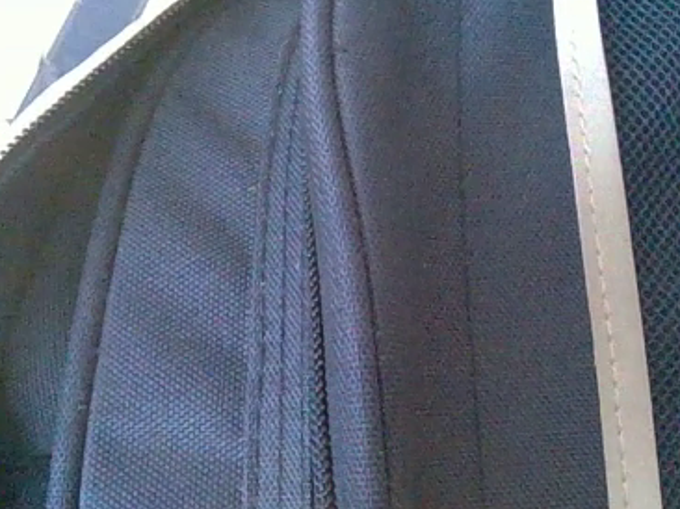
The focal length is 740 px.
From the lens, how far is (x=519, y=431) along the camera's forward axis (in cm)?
12.3

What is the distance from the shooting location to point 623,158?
0.455 feet

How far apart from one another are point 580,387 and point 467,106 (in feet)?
0.191

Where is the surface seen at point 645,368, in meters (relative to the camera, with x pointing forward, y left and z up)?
(0.128, -0.054, -0.020)

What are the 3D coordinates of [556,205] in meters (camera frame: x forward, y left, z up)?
(0.136, -0.040, 0.009)

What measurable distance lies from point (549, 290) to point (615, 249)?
1.5 centimetres

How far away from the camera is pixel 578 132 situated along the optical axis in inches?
5.51

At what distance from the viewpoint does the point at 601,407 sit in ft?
0.409

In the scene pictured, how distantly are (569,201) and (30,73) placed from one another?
0.509m

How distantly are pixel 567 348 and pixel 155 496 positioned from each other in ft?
0.247

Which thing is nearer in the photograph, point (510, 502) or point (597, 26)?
point (510, 502)

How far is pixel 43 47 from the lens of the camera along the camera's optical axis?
0.555m

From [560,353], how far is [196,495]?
0.220 feet

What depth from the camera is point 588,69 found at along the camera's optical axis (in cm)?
14.4

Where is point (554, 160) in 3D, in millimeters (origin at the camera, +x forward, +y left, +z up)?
(139, -40, 18)

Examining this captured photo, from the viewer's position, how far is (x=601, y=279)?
132mm

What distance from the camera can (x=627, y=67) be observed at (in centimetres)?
14.4

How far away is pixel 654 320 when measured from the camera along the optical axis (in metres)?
0.131

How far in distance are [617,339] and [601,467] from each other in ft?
0.076
